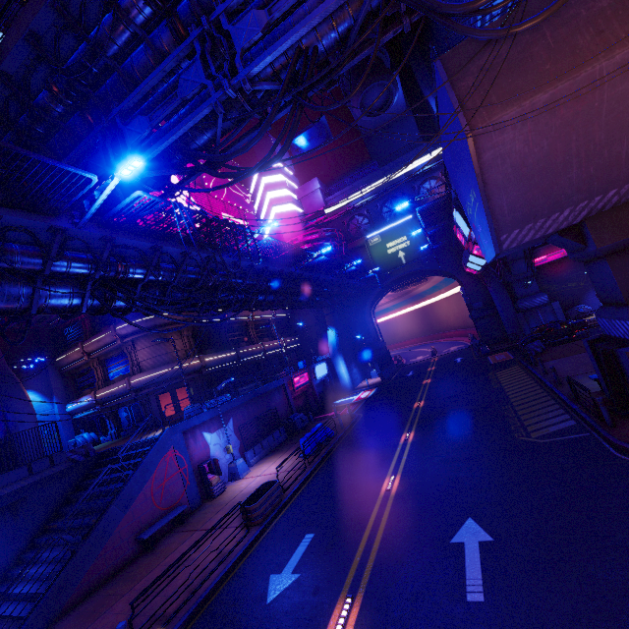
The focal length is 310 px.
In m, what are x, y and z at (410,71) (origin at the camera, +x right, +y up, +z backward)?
(16.66, 42.30, -54.69)

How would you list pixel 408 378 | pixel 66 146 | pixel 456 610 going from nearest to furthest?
pixel 456 610 → pixel 66 146 → pixel 408 378

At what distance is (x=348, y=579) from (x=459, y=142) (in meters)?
14.2

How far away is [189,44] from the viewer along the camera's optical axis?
31.7ft

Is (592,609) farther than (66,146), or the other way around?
(66,146)

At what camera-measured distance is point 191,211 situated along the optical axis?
38.1 ft

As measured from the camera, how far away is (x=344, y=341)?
42.2 m

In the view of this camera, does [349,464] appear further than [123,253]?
Yes

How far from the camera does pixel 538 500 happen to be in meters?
9.30

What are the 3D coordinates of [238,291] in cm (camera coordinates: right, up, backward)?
(-476, 144, -1967)

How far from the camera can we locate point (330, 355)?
39.4 metres

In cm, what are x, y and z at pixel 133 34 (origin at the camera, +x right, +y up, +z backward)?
(-586, 903, -1016)

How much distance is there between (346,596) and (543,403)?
45.0ft

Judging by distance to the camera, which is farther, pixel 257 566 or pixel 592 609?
pixel 257 566

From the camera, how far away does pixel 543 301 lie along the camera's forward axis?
3378cm

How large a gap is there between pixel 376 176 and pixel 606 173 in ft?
128

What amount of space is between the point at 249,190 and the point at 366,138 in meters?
21.6

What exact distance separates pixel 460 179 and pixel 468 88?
4.49 meters

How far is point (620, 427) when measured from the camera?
1127 centimetres

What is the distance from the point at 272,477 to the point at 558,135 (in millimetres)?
19798

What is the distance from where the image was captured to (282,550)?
11.1 metres

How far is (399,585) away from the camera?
8.00 metres

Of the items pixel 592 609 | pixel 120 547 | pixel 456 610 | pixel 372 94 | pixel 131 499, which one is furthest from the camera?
pixel 372 94
